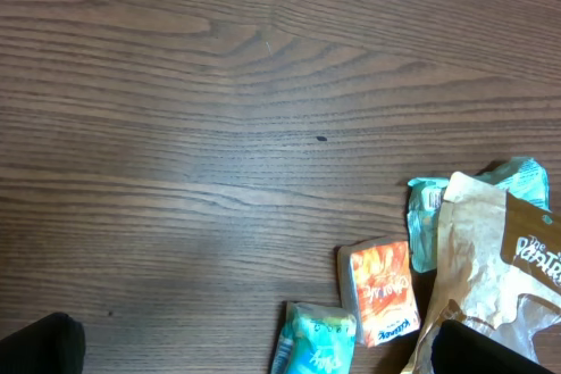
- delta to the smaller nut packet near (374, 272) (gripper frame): 8.9 centimetres to the right, 9.5 centimetres down, 15.7 centimetres forward
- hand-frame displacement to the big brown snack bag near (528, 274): 19.2 centimetres to the right, 8.4 centimetres down, 13.9 centimetres forward
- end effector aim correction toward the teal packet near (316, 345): 4.3 centimetres to the right, 12.9 centimetres down
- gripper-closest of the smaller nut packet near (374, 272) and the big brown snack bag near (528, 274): the smaller nut packet
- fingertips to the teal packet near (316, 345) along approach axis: 11.8 centimetres
